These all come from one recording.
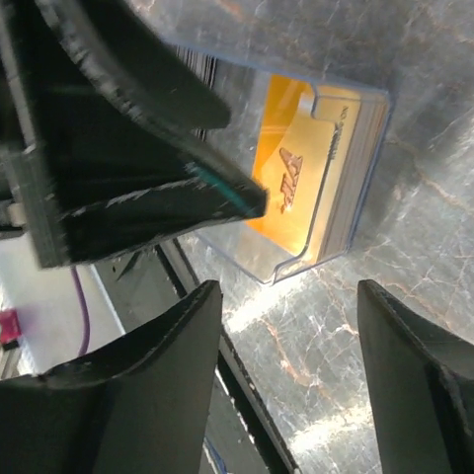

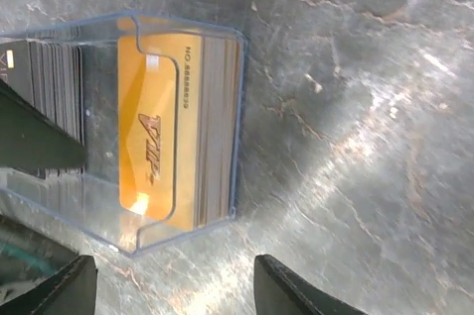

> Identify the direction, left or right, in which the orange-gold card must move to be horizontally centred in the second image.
right
